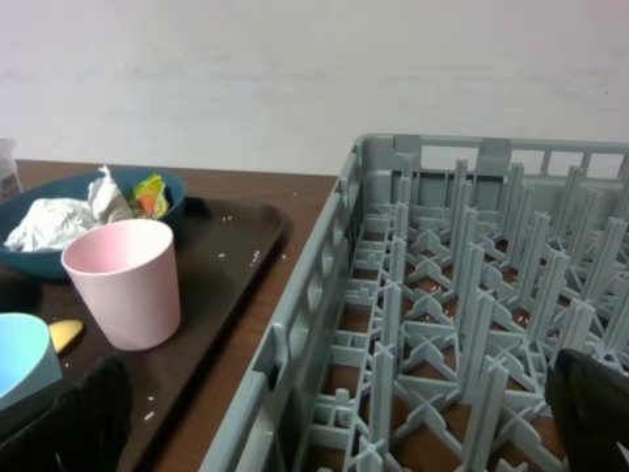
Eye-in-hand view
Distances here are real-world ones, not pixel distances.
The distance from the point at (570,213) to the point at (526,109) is 16.5 cm.
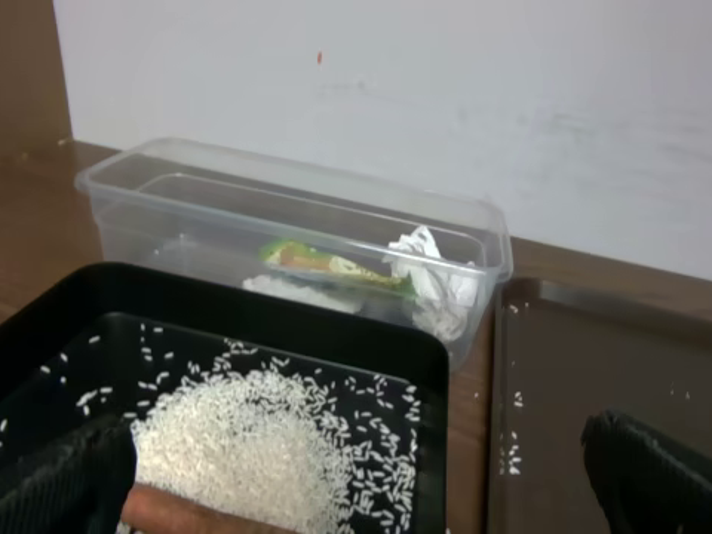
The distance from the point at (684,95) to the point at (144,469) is 59.5 cm.
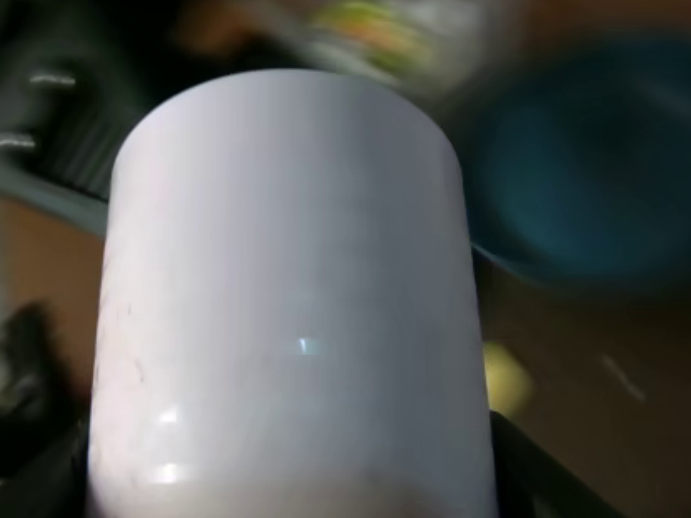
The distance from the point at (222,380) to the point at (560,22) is 51.9 cm.
